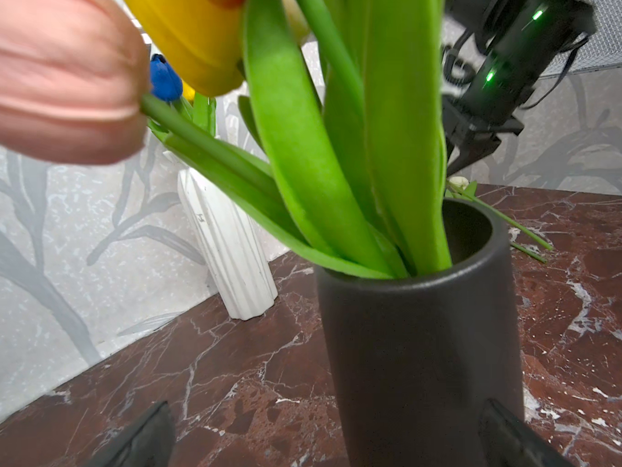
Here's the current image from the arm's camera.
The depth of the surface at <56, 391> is 44.4 cm.
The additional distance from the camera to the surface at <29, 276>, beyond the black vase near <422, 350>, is 36.3 cm.
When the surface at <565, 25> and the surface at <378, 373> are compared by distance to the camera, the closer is the surface at <378, 373>.
